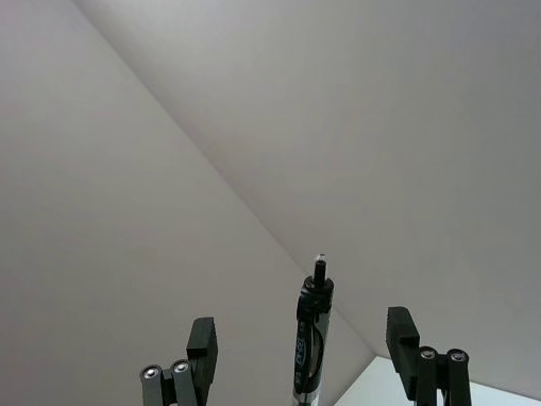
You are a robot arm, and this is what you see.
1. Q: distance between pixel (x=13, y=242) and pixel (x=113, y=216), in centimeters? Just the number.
15.8
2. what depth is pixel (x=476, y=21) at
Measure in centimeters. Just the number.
24.8
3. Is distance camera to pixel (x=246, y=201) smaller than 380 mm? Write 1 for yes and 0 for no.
0
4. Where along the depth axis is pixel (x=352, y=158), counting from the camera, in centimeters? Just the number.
45.5
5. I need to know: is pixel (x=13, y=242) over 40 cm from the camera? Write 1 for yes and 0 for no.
1
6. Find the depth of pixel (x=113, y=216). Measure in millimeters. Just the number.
761
